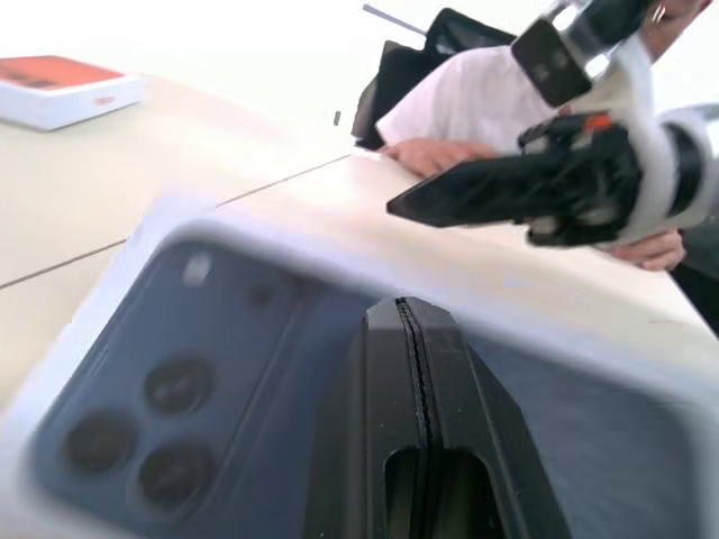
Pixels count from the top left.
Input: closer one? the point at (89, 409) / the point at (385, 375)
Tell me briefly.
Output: The point at (385, 375), it seems.
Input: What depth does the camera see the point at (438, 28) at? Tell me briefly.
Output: 87.3 cm from the camera.
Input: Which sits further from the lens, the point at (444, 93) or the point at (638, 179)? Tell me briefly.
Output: The point at (444, 93) is further.
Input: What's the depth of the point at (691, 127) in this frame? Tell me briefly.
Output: Looks like 20.8 cm.
